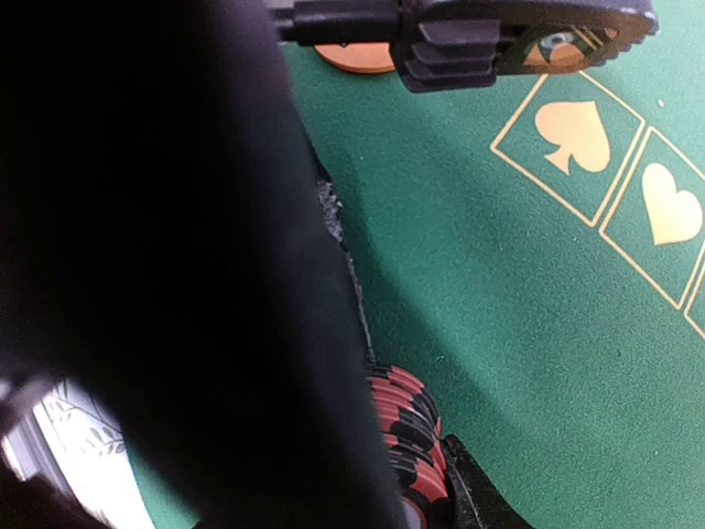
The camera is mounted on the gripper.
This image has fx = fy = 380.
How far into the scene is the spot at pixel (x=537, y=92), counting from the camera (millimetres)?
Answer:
About 113 millimeters
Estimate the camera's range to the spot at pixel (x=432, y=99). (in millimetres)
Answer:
About 117 millimeters
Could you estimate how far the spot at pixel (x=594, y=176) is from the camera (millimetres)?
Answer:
About 106 millimeters
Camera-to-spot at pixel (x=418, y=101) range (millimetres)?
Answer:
About 118 millimeters
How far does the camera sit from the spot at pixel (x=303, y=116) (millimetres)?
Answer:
About 123 millimeters
